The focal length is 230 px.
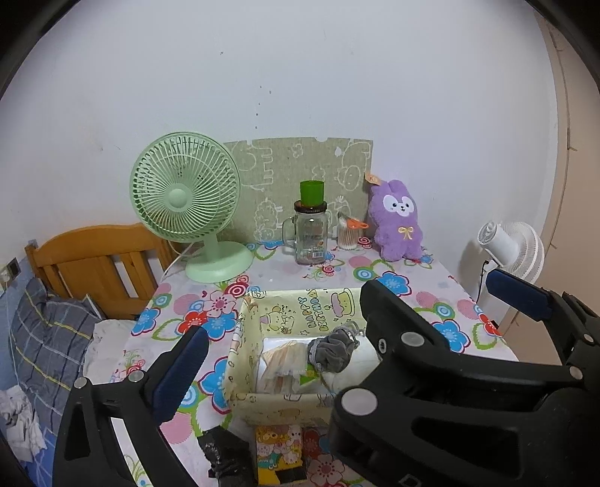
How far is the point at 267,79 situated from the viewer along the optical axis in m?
0.423

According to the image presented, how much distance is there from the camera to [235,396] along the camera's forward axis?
0.567 feet

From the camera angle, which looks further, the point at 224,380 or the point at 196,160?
the point at 196,160

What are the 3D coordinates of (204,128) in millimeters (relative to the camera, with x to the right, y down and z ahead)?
(-245, -333, 470)

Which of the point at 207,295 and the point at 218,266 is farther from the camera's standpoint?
the point at 218,266

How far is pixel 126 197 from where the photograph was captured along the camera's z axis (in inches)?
20.31

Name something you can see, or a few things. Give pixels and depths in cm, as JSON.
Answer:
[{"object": "green plastic cup", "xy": [312, 193], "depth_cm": 46.1}, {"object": "handle", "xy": [285, 232], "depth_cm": 63.2}, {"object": "mint-green desk fan", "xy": [188, 195], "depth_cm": 33.8}, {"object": "purple plush rabbit", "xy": [398, 221], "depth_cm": 52.2}]

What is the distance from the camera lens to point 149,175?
12.24 inches

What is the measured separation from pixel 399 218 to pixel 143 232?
0.695m

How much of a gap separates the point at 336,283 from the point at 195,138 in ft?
1.254

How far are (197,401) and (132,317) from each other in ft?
2.174

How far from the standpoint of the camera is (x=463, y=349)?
0.978ft

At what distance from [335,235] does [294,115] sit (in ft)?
1.133

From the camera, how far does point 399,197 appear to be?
1.779 feet

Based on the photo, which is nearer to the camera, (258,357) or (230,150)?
(258,357)

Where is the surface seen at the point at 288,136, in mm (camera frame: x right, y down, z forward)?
(-33, -309, 511)

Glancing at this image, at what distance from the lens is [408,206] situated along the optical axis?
1.754 feet

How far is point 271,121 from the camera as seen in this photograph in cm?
48.4
